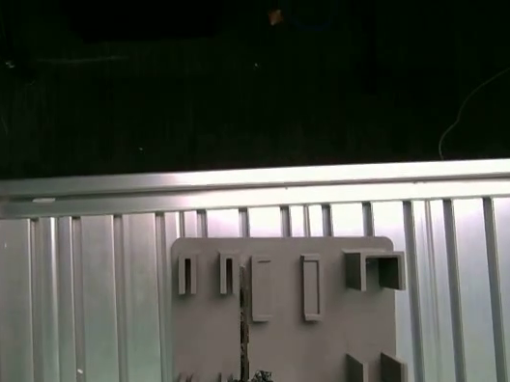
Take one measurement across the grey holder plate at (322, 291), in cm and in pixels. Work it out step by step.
Actual size ≈ 20.3 cm
Edges: (174, 337), (394, 337)
Size in pixels = 394 - 174 = 220 px
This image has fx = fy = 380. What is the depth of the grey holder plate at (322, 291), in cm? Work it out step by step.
Depth = focal length × actual size / size in pixels = 380 × 20.3 / 220 = 35.1 cm
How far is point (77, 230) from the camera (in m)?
0.362
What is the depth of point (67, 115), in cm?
113.8
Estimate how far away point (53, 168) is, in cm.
113.2
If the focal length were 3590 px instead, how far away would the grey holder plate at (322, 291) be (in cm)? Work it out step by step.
Depth = focal length × actual size / size in pixels = 3590 × 20.3 / 220 = 331.3 cm
